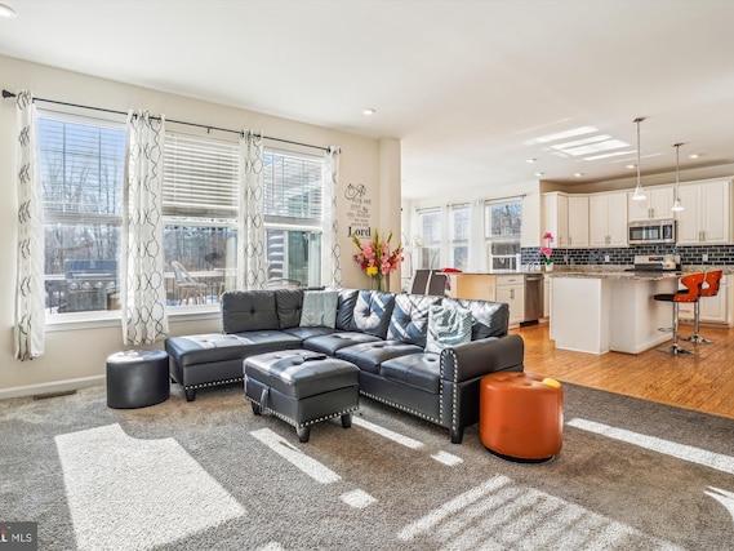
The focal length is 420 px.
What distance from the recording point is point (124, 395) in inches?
128

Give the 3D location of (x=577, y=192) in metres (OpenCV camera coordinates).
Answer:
(4.46, -1.75, 9.06)

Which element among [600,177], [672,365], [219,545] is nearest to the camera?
[219,545]

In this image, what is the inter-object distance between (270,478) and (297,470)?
0.51 feet

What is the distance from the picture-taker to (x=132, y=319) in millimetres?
3969

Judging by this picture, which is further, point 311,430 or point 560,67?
point 560,67

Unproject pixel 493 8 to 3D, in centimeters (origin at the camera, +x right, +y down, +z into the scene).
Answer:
(85, -180, 288)

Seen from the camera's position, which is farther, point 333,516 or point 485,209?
point 485,209

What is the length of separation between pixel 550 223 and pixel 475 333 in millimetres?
6006

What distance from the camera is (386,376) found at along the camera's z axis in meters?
3.10

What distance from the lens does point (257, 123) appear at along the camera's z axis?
488cm

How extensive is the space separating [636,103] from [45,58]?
5.69 meters

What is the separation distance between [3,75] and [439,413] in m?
4.41

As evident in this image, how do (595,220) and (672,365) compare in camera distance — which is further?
(595,220)

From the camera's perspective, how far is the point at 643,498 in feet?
6.81

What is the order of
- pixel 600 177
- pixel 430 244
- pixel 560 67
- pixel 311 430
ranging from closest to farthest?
pixel 311 430, pixel 560 67, pixel 600 177, pixel 430 244

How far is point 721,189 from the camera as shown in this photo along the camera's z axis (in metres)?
6.99

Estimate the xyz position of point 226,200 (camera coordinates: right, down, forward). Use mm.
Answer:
(-1566, -833, 4697)

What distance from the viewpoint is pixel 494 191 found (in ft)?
29.7

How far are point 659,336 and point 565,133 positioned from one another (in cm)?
304

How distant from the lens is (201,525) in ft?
6.02

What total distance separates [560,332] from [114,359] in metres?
5.04

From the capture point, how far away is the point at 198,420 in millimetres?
3075
